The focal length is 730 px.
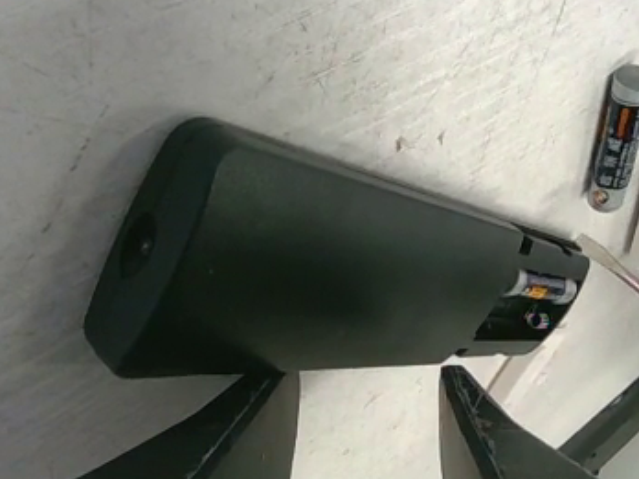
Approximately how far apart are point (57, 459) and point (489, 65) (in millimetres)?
103

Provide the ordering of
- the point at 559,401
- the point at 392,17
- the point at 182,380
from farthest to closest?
the point at 559,401 → the point at 182,380 → the point at 392,17

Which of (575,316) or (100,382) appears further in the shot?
(575,316)

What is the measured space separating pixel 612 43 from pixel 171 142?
10.8 cm

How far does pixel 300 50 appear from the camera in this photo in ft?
0.345

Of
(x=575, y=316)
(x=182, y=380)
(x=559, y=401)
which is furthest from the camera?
(x=559, y=401)

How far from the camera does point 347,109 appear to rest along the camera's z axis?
118 mm

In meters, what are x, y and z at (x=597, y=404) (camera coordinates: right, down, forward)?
(0.150, 0.089, 0.373)

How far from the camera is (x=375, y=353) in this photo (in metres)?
0.144

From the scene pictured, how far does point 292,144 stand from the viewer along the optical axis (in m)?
0.115

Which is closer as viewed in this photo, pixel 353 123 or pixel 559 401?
pixel 353 123

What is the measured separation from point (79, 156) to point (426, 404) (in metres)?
0.150

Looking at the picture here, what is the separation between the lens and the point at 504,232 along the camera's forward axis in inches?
6.04

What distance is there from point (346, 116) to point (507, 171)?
59mm

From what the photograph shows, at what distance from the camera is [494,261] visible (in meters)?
0.155

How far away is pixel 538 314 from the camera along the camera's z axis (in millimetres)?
190

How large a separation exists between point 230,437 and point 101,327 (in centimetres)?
2.4

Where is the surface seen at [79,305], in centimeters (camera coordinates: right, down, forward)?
(-3.4, 1.0, 10.7)

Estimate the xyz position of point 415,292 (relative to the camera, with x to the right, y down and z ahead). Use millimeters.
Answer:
(19, 10, 138)

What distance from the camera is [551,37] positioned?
0.143m

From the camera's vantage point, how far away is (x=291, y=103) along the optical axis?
4.33 inches

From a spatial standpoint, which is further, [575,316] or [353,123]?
[575,316]
